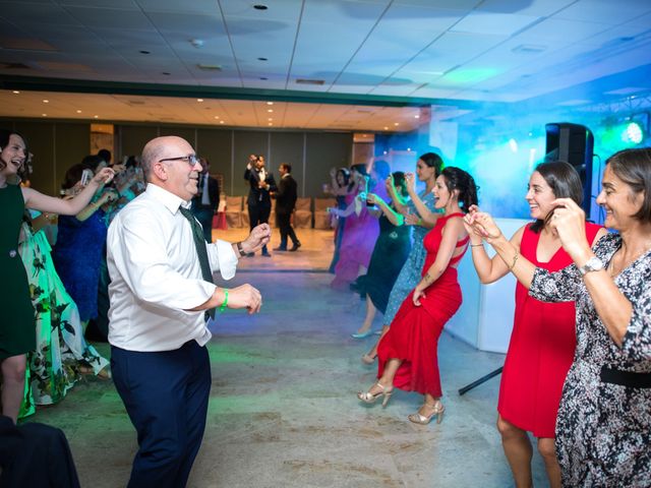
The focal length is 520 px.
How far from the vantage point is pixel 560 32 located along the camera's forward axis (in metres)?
5.23

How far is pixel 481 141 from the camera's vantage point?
10750 millimetres

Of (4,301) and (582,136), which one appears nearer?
(4,301)

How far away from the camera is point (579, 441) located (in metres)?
1.55

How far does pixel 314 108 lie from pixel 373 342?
8006 mm

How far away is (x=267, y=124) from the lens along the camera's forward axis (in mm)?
15797

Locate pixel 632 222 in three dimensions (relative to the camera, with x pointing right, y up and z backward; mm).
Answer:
(866, 62, -1480)

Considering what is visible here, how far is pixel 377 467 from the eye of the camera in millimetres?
2631

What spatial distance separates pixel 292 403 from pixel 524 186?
24.9ft

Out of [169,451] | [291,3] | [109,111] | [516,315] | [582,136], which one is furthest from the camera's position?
[109,111]

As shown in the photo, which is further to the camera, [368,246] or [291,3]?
[368,246]

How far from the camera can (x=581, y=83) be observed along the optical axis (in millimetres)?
8023

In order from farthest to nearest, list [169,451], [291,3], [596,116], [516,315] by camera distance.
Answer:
[596,116] > [291,3] > [516,315] > [169,451]

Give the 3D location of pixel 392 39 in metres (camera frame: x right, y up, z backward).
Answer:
(0.72, 2.22, -5.68)

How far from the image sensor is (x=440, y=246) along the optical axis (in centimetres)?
303

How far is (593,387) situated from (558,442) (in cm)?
24

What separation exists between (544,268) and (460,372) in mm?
2200

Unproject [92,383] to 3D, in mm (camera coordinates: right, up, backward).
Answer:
(-1602, -960, -3600)

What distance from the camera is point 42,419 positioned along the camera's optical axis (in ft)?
9.98

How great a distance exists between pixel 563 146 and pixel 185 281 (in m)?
2.81

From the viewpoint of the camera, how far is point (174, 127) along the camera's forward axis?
16.3 m

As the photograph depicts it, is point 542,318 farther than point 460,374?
No

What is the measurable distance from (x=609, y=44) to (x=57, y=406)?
6.20 m
